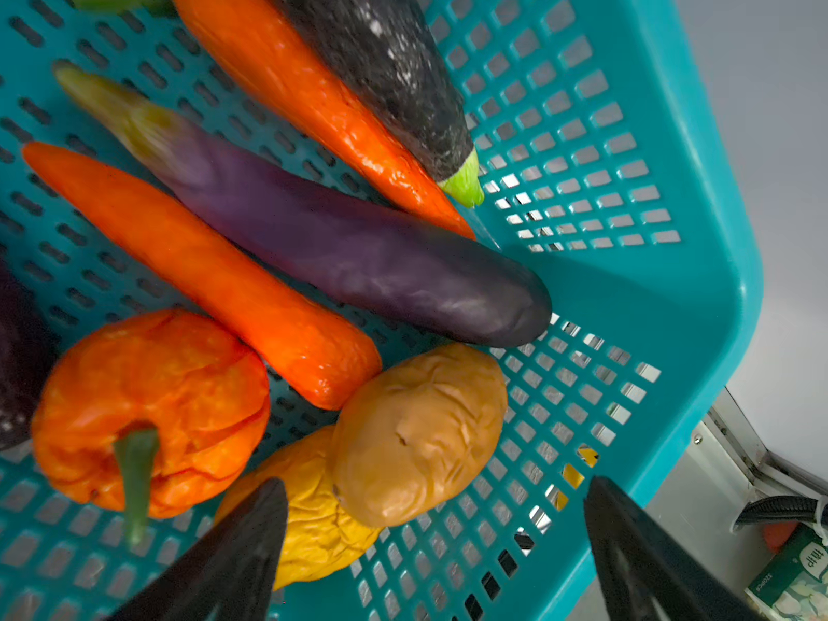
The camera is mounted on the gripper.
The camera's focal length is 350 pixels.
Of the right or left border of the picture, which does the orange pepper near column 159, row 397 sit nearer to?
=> left
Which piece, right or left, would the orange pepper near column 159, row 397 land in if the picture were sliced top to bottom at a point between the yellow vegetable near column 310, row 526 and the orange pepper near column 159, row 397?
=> left
